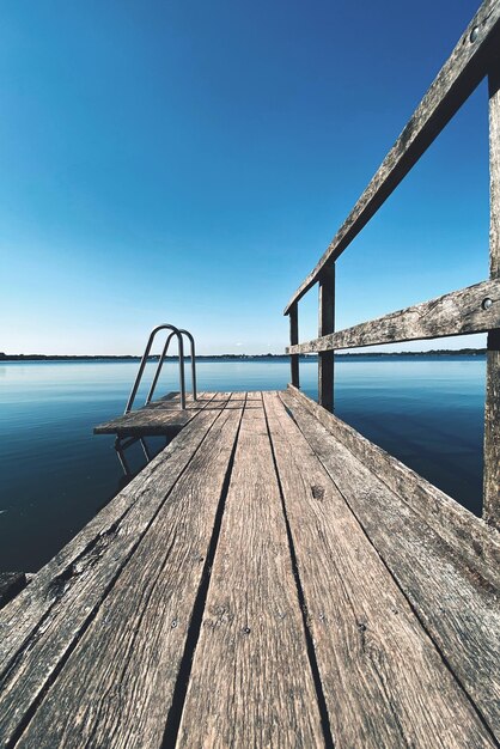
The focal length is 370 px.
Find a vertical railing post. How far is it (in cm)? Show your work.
Location: (325, 330)
Opposite edges: (325, 407), (327, 266)
Size in the image = sqrt((327 - 325)^2 + (407 - 266)^2) = 141 px
Real size: about 85.2 cm
Distance from the camera = focal length * real size / size in the image = 370 * 85.2 / 141 = 223.6 cm
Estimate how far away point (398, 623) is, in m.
0.791
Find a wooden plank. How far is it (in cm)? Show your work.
Location: (363, 617)
Opposite edges: (264, 397), (422, 744)
Size in the image = sqrt((422 - 264)^2 + (744 - 397)^2) = 381 px
Real size: about 80.3 cm
Distance from the camera = focal length * real size / size in the image = 370 * 80.3 / 381 = 78.0 cm
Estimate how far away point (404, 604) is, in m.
0.833
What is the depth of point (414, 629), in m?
0.781
